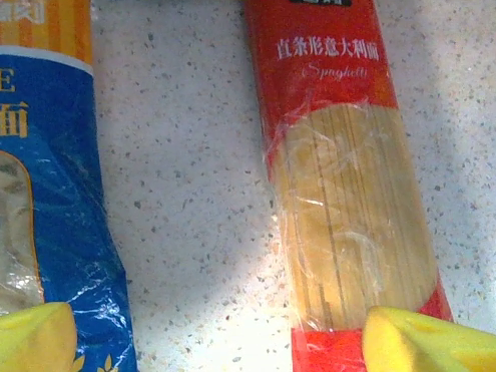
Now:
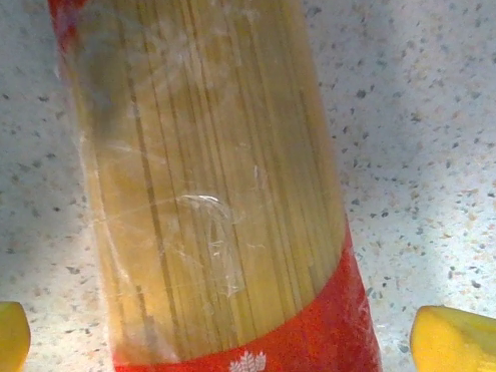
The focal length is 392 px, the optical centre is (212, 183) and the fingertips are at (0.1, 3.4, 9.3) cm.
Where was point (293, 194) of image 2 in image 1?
[408, 239]
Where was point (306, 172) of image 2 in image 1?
[413, 228]
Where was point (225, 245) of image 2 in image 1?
[373, 264]
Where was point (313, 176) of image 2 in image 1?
[417, 231]
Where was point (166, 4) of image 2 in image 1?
[339, 127]
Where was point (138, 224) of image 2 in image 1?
[322, 246]
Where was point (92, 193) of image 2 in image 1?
[292, 227]
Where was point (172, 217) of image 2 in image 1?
[343, 243]
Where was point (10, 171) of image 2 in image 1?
[226, 213]
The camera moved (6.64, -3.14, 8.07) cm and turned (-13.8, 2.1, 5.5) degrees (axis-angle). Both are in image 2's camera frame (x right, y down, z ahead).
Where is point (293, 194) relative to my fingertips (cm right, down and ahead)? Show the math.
In image 1: (408, 239)
Lens distortion: small
Corrected for the turn = (408, 239) rotated by (13.8, -2.1, -5.5) degrees = (390, 126)
Disparity in x = 390 - 293 = 97 px
Pixels from centre = 390 - 212 = 178 px
Depth = (focal length × move right - pixels from centre × move ahead) / disparity = (392 × 6.64 - 178 × 8.07) / 97 = (2602.88 - 1436.46) / 97 = 1166.42 / 97 = 12.0 cm
Right of the camera = (x - centre x) × depth / focal length = (293 - 212) × 12.0 / 392 = 2.5 cm
Down from the camera = (y - centre y) × depth / focal length = (194 - 183) × 12.0 / 392 = 0.3 cm
Offset = (right, down, depth) - fingertips = (2.5, 0.3, 12.0) - (0.1, 3.4, 9.3) = (2.4, -3.1, 2.7) cm
Would the fingertips close on that exact spot? no
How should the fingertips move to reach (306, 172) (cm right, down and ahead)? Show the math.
In image 1: (413, 228)
Lens distortion: small
Corrected for the turn = (413, 228) rotated by (13.8, -2.1, -5.5) degrees = (395, 115)
Disparity in x = 395 - 306 = 89 px
Pixels from centre = 395 - 212 = 183 px
Depth = (focal length × move right - pixels from centre × move ahead) / disparity = (392 × 6.64 - 183 × 8.07) / 89 = (2602.88 - 1476.81) / 89 = 1126.07 / 89 = 12.7 cm
Right of the camera = (x - centre x) × depth / focal length = (306 - 212) × 12.7 / 392 = 3.0 cm
Down from the camera = (y - centre y) × depth / focal length = (172 - 183) × 12.7 / 392 = -0.4 cm
Offset = (right, down, depth) - fingertips = (3.0, -0.4, 12.7) - (0.1, 3.4, 9.3) = (2.9, -3.8, 3.4) cm
Would the fingertips close on that exact spot? no
